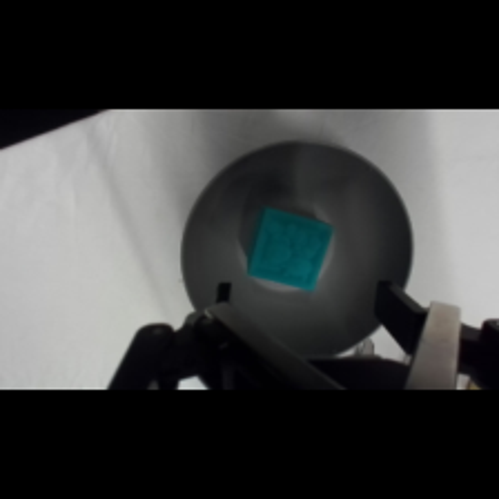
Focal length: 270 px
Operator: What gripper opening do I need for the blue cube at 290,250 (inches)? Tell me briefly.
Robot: The blue cube at 290,250 is roughly 2.3 in across.
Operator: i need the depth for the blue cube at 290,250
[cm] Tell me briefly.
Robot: The blue cube at 290,250 has a depth from the camera of 22.0 cm.
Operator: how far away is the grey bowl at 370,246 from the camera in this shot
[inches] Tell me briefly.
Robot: In camera coordinates, the grey bowl at 370,246 has a depth of 9.1 in.
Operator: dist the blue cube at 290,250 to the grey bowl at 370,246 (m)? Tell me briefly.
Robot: Straight-line distance, the blue cube at 290,250 to the grey bowl at 370,246: 0.072 m.
